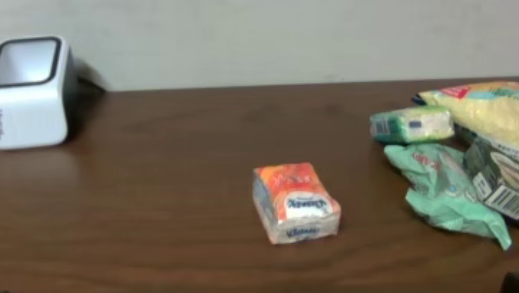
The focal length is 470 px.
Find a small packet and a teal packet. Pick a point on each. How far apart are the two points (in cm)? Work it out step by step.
Small packet: at (298, 208), depth ≈ 35.2 cm
Teal packet: at (442, 198), depth ≈ 36.5 cm
Offset across the image ≈ 11.5 cm
Depth offset = 36.5 - 35.2 = 1.3 cm
Distance = √(offset across the image² + depth offset²) = √(11.5² + 1.3²) = 11.6 cm
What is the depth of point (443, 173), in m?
0.39
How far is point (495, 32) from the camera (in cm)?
59.8
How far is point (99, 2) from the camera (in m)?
0.55
